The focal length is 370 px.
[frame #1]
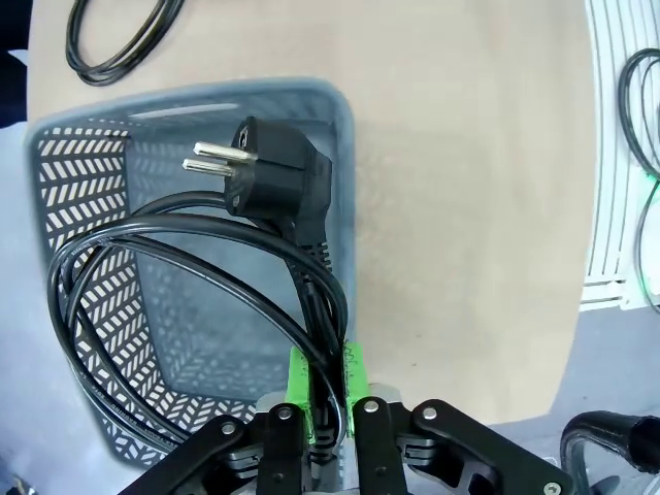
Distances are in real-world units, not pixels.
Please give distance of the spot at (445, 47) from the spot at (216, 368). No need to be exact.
approximately 374 mm
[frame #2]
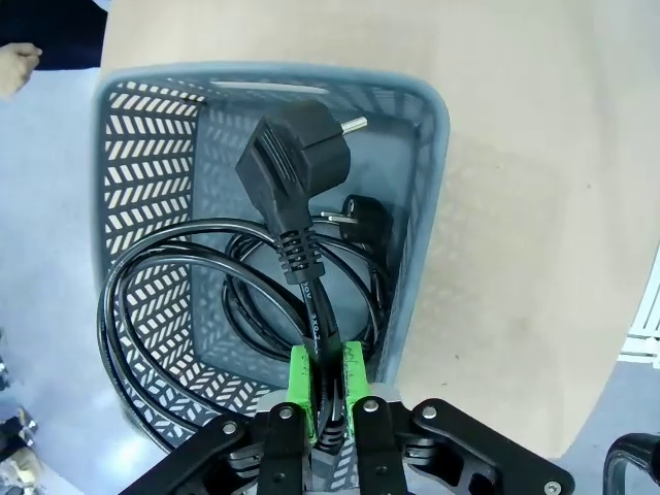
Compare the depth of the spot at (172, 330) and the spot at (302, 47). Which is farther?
the spot at (172, 330)
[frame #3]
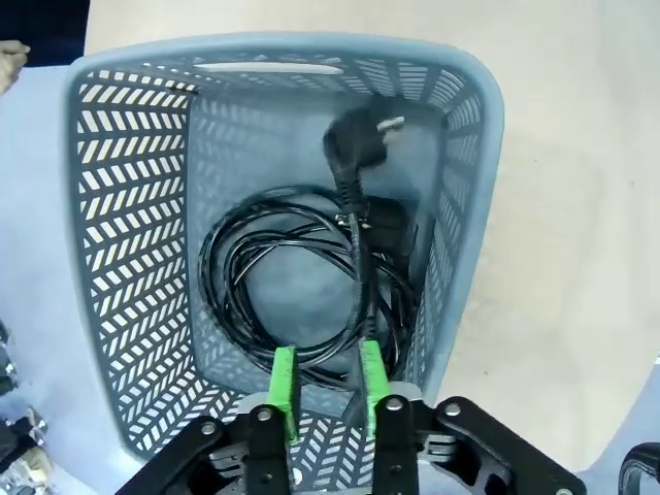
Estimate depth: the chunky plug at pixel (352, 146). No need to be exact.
approximately 234 mm
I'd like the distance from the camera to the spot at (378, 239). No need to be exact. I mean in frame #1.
approximately 321 mm
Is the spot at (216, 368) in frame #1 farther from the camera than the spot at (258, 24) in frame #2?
yes
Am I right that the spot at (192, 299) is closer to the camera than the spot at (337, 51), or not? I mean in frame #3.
no
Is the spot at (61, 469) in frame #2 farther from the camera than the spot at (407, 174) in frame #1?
yes
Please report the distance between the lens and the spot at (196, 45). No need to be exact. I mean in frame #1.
approximately 279 mm
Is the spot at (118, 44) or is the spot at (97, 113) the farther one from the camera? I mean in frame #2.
the spot at (118, 44)
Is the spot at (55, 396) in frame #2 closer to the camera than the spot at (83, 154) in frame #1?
no
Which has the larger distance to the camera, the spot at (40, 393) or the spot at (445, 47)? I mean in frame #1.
the spot at (40, 393)
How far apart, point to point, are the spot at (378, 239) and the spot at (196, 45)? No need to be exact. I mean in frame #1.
approximately 238 mm
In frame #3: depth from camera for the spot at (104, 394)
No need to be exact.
approximately 231 mm
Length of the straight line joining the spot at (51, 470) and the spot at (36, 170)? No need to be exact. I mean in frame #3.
approximately 3505 mm
